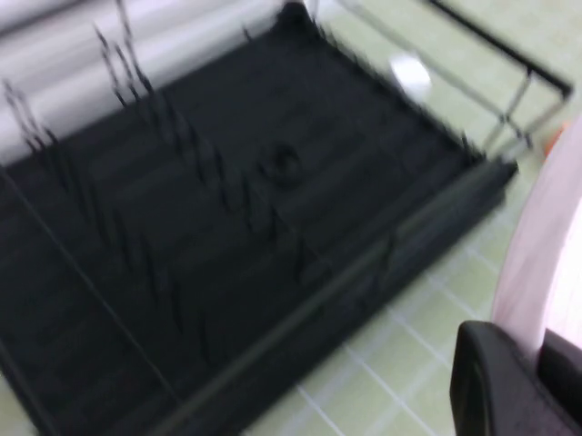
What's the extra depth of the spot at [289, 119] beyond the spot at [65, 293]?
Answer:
Estimated 112 millimetres.
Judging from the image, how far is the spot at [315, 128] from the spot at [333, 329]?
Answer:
209 millimetres
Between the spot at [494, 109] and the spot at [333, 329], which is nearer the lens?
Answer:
The spot at [333, 329] is nearer.
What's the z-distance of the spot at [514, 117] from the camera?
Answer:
That's 583 millimetres.
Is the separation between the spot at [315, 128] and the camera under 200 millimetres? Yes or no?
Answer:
No.
